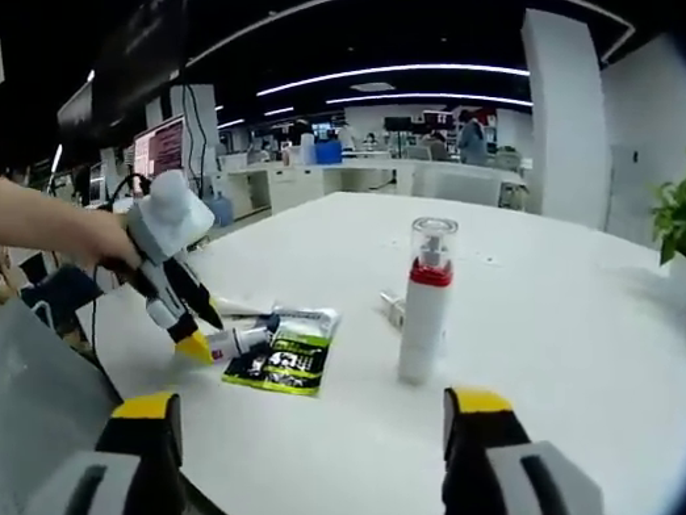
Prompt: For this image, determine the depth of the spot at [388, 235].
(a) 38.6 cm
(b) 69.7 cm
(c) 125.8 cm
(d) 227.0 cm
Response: (b) 69.7 cm

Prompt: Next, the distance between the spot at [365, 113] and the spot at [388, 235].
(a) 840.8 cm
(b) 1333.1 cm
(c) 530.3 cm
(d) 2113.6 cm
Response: (c) 530.3 cm

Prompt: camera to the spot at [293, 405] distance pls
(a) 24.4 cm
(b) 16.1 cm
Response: (a) 24.4 cm

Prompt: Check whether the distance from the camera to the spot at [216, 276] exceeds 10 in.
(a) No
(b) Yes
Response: (b) Yes

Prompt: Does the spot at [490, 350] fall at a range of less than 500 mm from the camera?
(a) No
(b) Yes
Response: (b) Yes

